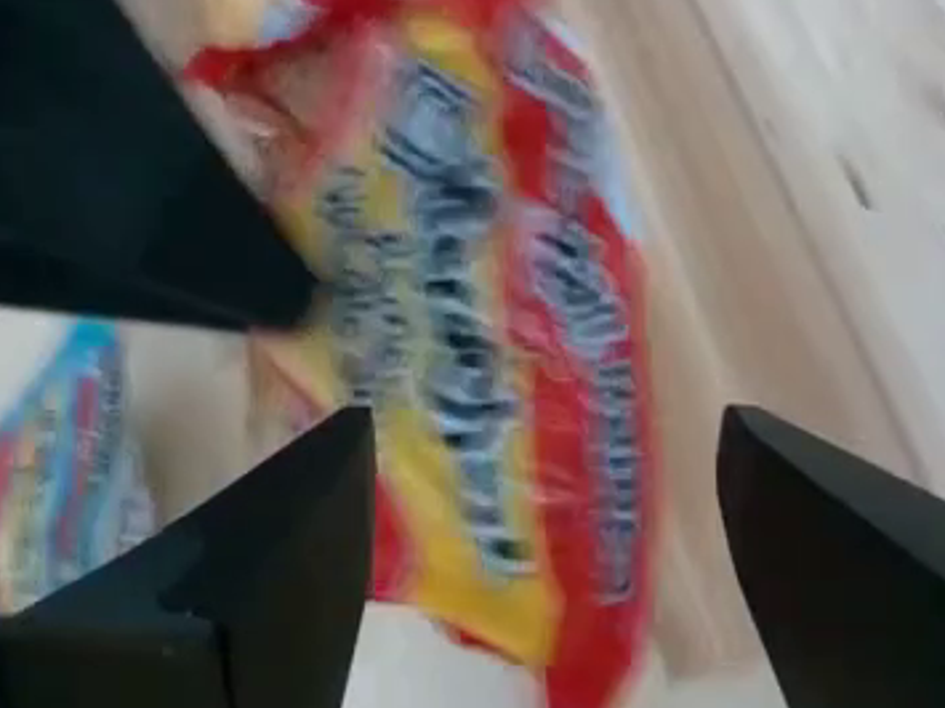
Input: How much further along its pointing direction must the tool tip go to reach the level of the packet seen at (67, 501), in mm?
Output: 150 mm from the fingertips.
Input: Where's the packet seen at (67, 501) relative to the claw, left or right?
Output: It's left for the packet seen at (67, 501).
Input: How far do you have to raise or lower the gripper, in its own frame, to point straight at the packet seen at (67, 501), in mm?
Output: Nudge it 108 mm down.
